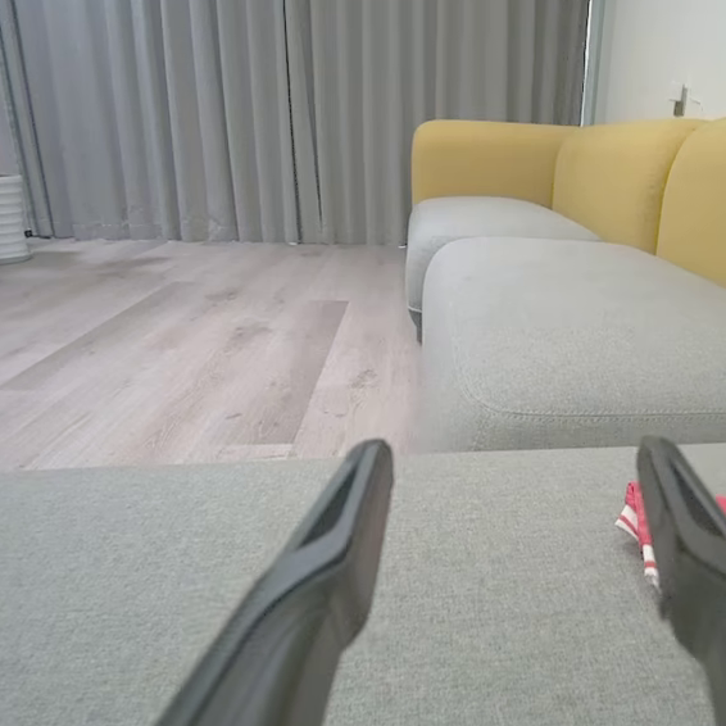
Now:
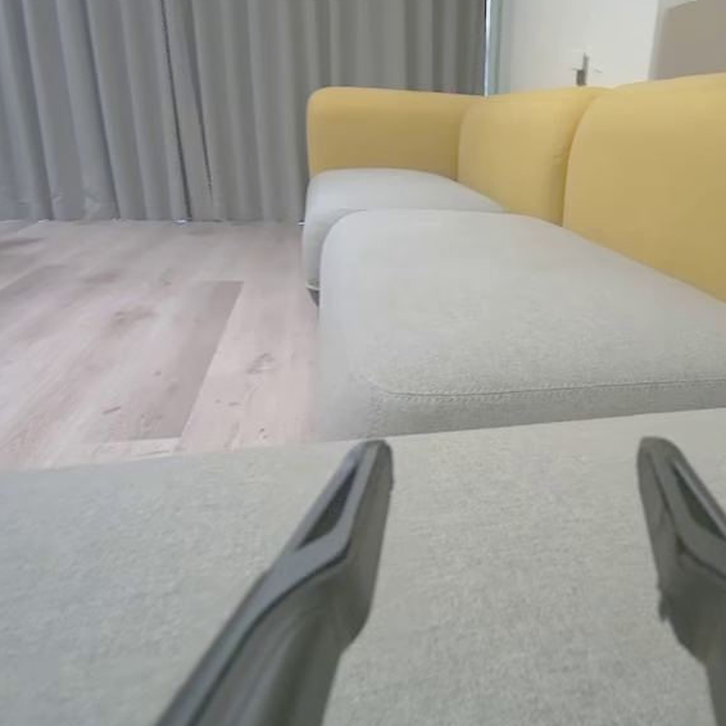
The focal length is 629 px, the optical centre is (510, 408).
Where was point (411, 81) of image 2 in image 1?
[510, 112]
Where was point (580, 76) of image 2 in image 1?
[678, 107]
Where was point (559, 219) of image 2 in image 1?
[654, 249]
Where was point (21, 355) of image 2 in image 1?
[154, 363]
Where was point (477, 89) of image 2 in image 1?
[574, 119]
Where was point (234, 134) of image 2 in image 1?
[343, 163]
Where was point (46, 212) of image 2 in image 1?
[175, 233]
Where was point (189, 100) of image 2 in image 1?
[305, 132]
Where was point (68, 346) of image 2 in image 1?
[194, 356]
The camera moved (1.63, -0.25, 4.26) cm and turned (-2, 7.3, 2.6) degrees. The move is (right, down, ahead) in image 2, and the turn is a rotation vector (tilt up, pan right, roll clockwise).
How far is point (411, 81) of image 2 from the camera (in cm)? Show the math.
In image 1: (510, 112)
Lens distortion: small
With the camera's turn undone = (510, 112) rotated by (2, -7.3, -2.6) degrees = (414, 84)
Shift in x = 414 - 411 = 3 px, too small to triangulate
Depth by eye ≈ 319.8 cm
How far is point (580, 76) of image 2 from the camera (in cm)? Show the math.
In image 1: (678, 107)
Lens distortion: small
With the camera's turn undone = (678, 107) rotated by (2, -7.3, -2.6) degrees = (583, 82)
Shift in y = 82 - 76 = 6 px, too small to triangulate
Depth by eye ≈ 214.6 cm
